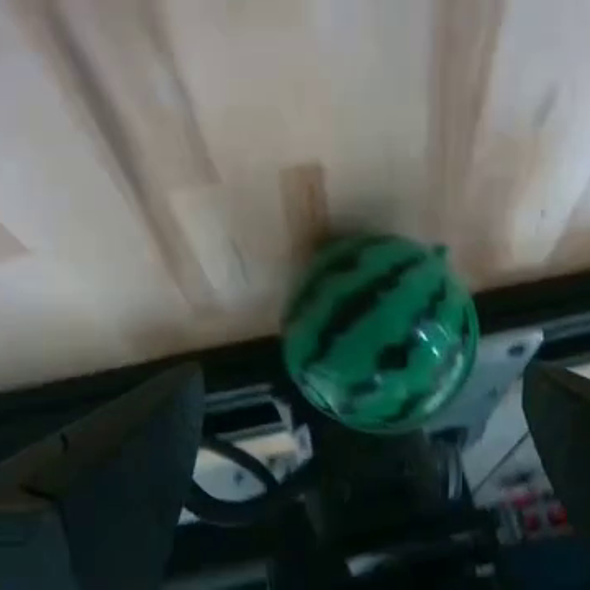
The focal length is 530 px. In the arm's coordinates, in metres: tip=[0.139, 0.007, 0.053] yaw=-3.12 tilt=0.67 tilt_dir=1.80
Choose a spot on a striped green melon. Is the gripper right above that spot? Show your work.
Striped green melon: at (379, 333)
Spot straight below the gripper: (327, 154)
Offset right in the image ≈ 0.007 m
Offset up in the image ≈ -0.025 m
Image right, in the arm's axes = (cos(yaw), sin(yaw)) = (cos(-3.12), sin(-3.12)) = (-1.000, -0.022)
Image up, in the arm's axes = (-sin(yaw), cos(yaw)) = (0.022, -1.000)
Move = offset right * image right + offset up * image up = 0.007 * (-1.000, -0.022) + (-0.025) * (0.022, -1.000) = (-0.008, 0.025) m
Target = tip + move = (0.139, 0.007) + (-0.008, 0.025) = (0.131, 0.032) m
Length of the move = sqrt((-0.008)^2 + 0.025^2) = 0.026 m
Lined up (within 0.02 m)? 0.026 >= 0.02, so no
